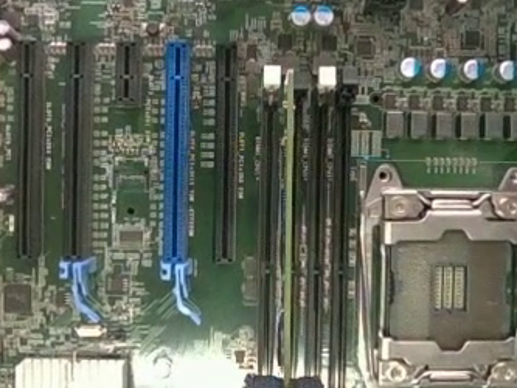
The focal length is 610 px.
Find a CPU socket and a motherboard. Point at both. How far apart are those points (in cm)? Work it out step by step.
CPU socket: at (451, 309), depth ≈ 25.8 cm
Motherboard: at (309, 157), depth ≈ 25.7 cm
Difference in the image plane ≈ 8.8 cm
Depth difference = 25.8 − 25.7 = 0.1 cm
Total distance = √(difference in the image plane² + depth difference²) = √(8.8² + 0.1²) = 8.8 cm
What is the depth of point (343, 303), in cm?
25.8
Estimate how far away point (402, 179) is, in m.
0.259
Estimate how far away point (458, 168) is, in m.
0.260
